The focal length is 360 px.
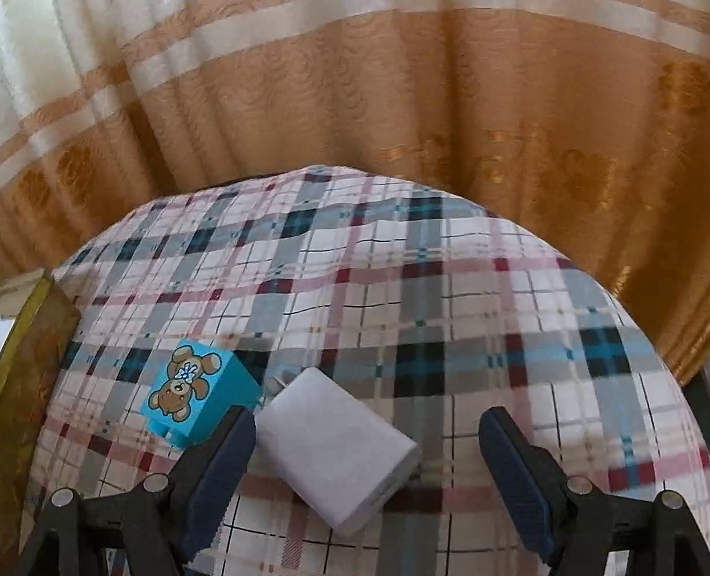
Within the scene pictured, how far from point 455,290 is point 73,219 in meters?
0.51

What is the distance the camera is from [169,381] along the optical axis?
0.420 ft

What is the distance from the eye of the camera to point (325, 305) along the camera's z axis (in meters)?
0.18

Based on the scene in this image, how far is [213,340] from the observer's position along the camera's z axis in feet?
0.59

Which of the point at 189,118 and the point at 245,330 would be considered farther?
the point at 189,118

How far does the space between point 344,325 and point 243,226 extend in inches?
4.89

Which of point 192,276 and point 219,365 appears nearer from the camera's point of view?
point 219,365

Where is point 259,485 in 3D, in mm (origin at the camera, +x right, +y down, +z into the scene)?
(-38, 77, 121)

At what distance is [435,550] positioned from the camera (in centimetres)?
9.2

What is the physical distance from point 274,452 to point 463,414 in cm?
7.1

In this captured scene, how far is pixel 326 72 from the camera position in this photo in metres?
0.26

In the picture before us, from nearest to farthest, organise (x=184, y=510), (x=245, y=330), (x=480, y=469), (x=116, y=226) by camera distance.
(x=184, y=510) → (x=480, y=469) → (x=245, y=330) → (x=116, y=226)

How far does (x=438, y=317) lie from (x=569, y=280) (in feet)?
0.23

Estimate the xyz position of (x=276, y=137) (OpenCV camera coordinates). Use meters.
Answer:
(-0.074, -0.142, 0.308)

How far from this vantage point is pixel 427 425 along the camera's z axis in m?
0.12

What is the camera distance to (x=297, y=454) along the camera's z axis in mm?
108

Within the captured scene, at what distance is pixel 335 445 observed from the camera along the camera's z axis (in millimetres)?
107

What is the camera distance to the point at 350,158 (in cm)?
30.2

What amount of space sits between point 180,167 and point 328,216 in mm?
250

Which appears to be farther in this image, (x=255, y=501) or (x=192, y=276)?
(x=192, y=276)

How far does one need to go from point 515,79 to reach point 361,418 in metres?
0.29

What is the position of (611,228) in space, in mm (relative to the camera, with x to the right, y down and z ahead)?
(336, -87, 377)

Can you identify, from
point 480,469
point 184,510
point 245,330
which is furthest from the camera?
point 245,330
